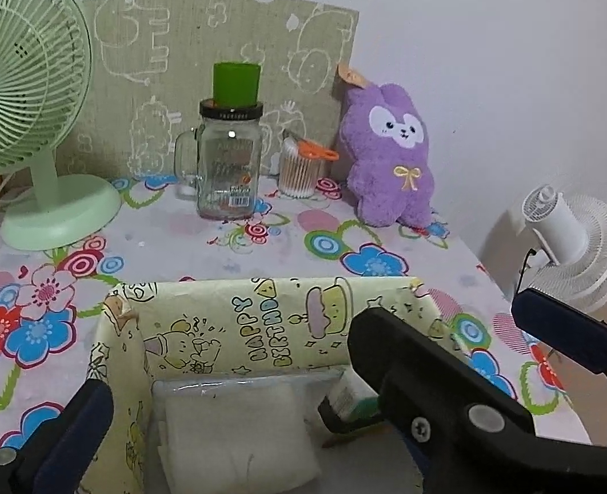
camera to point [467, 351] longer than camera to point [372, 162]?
Nope
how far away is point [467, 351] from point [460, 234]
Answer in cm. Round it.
About 49 centimetres
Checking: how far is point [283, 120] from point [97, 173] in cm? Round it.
About 30 centimetres
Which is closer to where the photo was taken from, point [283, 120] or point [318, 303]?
Point [318, 303]
